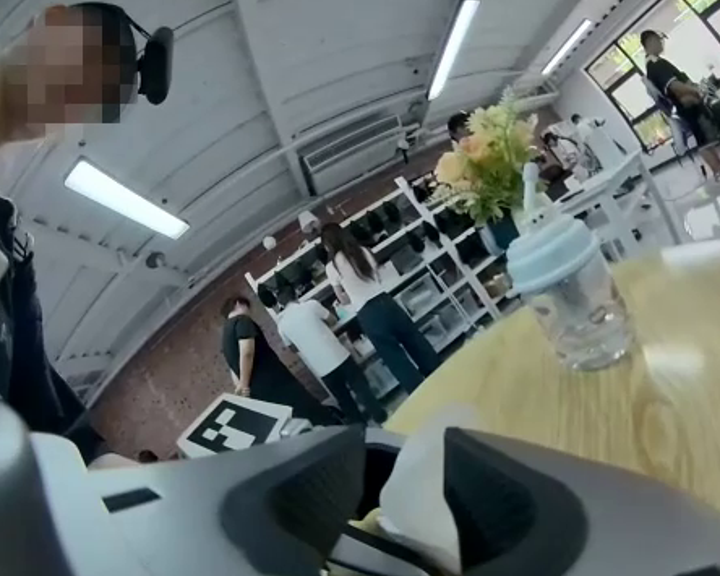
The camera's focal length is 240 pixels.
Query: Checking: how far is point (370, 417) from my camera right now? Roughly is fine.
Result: Roughly 208 centimetres from the viewpoint.
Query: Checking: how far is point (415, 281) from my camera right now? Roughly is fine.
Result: Roughly 259 centimetres from the viewpoint.
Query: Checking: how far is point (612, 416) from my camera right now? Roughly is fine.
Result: Roughly 12 centimetres from the viewpoint.
